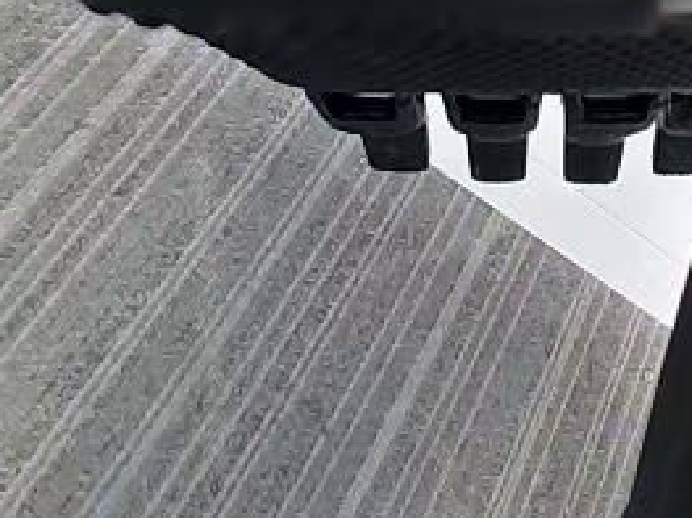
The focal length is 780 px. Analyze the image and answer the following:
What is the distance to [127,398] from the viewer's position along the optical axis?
617mm

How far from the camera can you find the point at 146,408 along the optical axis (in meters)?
0.617

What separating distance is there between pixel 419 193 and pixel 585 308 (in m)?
0.199

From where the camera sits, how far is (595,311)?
748 mm

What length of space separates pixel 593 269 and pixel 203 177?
14.59 inches

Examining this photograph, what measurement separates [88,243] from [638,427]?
0.501 meters

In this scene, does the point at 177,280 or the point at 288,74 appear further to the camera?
the point at 177,280

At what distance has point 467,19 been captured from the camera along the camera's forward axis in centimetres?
6.3

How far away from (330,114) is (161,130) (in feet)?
1.961

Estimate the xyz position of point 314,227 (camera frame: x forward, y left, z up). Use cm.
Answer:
(70.1, 2.5, 2.8)

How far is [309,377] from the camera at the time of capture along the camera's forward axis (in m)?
0.654

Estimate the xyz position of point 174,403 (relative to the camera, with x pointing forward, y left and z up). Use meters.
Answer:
(0.623, 0.122, -0.108)

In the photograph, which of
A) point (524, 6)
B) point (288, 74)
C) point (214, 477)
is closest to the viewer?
point (524, 6)

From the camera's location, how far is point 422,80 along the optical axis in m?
0.085

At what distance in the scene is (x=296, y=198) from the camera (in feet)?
2.313

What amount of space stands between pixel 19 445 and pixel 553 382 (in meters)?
0.423

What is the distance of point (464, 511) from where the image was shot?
2.121 ft

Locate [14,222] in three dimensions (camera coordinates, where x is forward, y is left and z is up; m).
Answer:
(0.642, 0.231, 0.025)

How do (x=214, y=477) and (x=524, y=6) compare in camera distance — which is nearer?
(x=524, y=6)

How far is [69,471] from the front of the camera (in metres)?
0.590

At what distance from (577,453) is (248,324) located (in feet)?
1.028

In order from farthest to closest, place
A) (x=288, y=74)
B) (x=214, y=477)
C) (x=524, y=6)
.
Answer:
(x=214, y=477) > (x=288, y=74) > (x=524, y=6)
